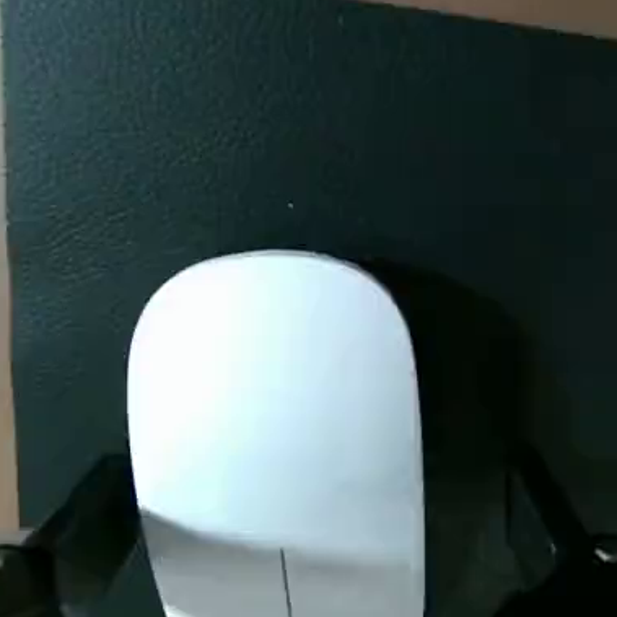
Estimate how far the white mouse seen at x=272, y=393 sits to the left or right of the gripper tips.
Best guess: 0.7 cm left.
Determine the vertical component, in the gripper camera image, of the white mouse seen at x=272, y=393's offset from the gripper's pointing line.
Jog 3.1 cm up.
